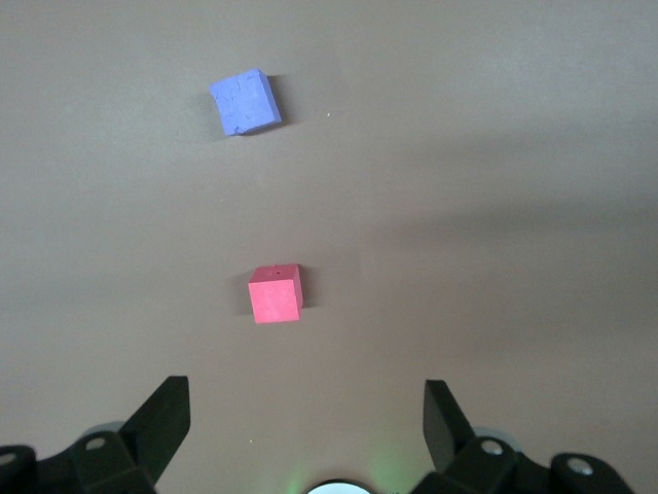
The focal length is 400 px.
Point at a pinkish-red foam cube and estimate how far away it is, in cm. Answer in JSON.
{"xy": [275, 285], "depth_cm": 51.8}
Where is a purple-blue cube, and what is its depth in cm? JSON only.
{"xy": [243, 97], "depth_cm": 45.1}
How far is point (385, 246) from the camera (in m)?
0.561
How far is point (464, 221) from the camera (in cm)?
54.9
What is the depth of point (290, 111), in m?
0.510
